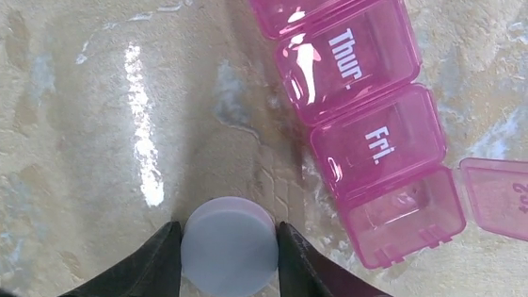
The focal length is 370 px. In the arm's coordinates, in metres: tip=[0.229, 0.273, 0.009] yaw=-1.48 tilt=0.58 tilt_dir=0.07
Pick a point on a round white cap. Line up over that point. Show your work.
Round white cap: pixel (230, 258)
Spot straight below the gripper: (230, 231)
Error right in the picture ≈ -0.001 m
Error up in the picture ≈ -0.006 m
Picture right, in the arm's axes = (cos(yaw), sin(yaw)) = (cos(-1.48), sin(-1.48)) = (0.091, -0.996)
Picture up, in the arm's axes = (-sin(yaw), cos(yaw)) = (0.996, 0.091)
Move = error right × picture right + error up × picture up = -0.001 × (0.091, -0.996) + (-0.006) × (0.996, 0.091) = (-0.006, 0.000) m
Target = tip + move = (0.229, 0.273) + (-0.006, 0.000) = (0.223, 0.273) m
Length of the move = √((-0.006)² + 0.000²) = 0.006 m
Already lined up (within 0.02 m)? 0.006 < 0.02, so yes
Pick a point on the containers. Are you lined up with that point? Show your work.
Containers: pixel (359, 77)
Spot straight below the gripper: (230, 231)
Error right in the picture ≈ 0.039 m
Error up in the picture ≈ 0.060 m
Picture right, in the arm's axes = (cos(yaw), sin(yaw)) = (cos(-1.48), sin(-1.48)) = (0.091, -0.996)
Picture up, in the arm's axes = (-sin(yaw), cos(yaw)) = (0.996, 0.091)
Move = error right × picture right + error up × picture up = 0.039 × (0.091, -0.996) + 0.060 × (0.996, 0.091) = (0.063, -0.033) m
Target = tip + move = (0.229, 0.273) + (0.063, -0.033) = (0.292, 0.240) m
Length of the move = √(0.063² + (-0.033)²) = 0.071 m
Lined up (within 0.02 m)? 0.071 ≥ 0.02, so no
